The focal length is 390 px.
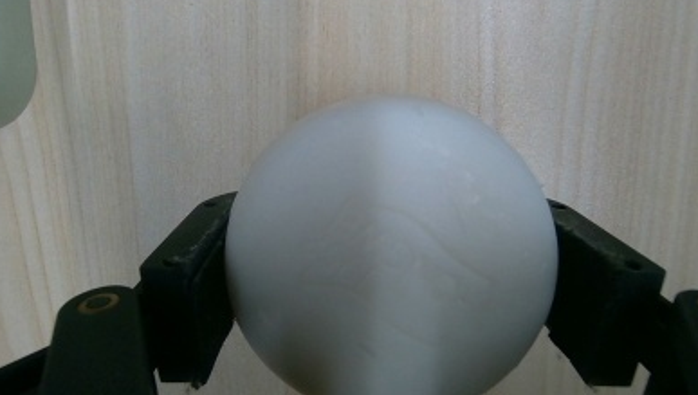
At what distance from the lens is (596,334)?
0.232 ft

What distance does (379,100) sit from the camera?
70mm

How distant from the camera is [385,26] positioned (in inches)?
4.38

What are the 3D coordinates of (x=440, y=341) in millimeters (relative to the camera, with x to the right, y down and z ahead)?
(16, 25, 68)

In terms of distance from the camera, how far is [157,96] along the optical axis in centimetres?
11.5

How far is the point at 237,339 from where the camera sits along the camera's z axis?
12.8 centimetres

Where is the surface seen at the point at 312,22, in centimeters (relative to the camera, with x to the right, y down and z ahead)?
(-1.0, -5.0, 11.1)

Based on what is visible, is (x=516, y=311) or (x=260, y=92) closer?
(x=516, y=311)

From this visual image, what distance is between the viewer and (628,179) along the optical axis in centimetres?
11.8

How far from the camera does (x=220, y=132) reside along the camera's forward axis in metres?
0.117

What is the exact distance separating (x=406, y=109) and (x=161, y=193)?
0.086 meters

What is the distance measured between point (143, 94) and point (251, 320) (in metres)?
0.080

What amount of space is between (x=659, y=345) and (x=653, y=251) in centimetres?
7.2

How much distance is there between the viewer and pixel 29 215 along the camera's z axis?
0.121 meters

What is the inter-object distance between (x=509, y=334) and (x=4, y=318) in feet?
0.505

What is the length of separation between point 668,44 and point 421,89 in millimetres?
71

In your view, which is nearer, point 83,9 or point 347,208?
point 347,208

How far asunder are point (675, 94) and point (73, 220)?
0.610 feet

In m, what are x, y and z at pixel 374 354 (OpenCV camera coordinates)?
(0.004, 0.027, 0.068)

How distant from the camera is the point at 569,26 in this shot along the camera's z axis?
0.111 meters

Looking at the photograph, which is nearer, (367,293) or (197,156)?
(367,293)
